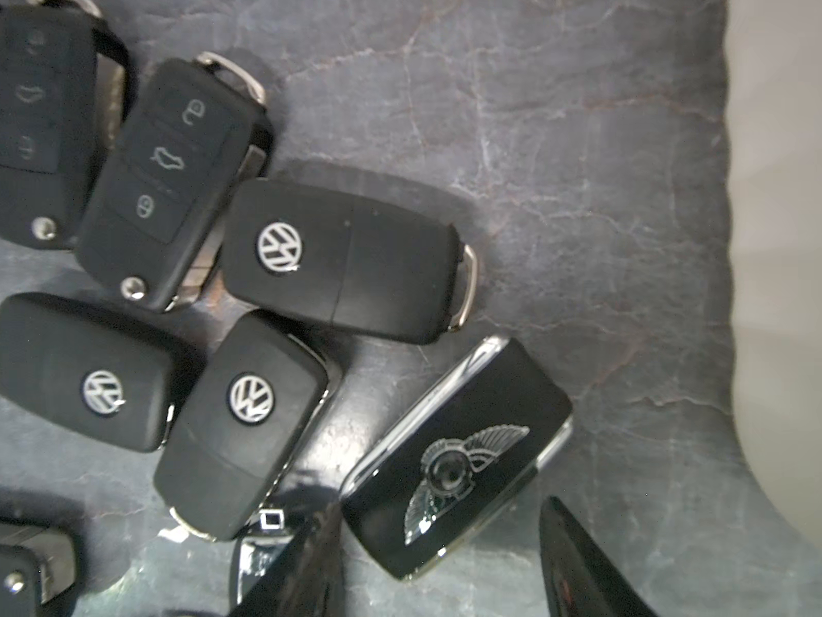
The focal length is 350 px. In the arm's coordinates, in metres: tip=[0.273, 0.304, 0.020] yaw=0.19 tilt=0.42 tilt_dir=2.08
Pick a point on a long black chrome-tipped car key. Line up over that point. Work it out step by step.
Long black chrome-tipped car key: pixel (337, 260)
Spot straight below the gripper: (444, 503)
Gap right in the image: about -0.027 m
Gap up in the image: about 0.062 m
Image right, in the arm's axes = (cos(yaw), sin(yaw)) = (cos(0.19), sin(0.19)) = (0.982, 0.189)
Image up, in the arm's axes = (-sin(yaw), cos(yaw)) = (-0.189, 0.982)
Move = gap right * image right + gap up * image up = -0.027 * (0.982, 0.189) + 0.062 * (-0.189, 0.982) = (-0.038, 0.056) m
Target = tip + move = (0.273, 0.304) + (-0.038, 0.056) = (0.235, 0.360) m
Distance to move = sqrt((-0.038)^2 + 0.056^2) = 0.068 m
Already lined up (within 0.02 m)? 0.068 >= 0.02, so no
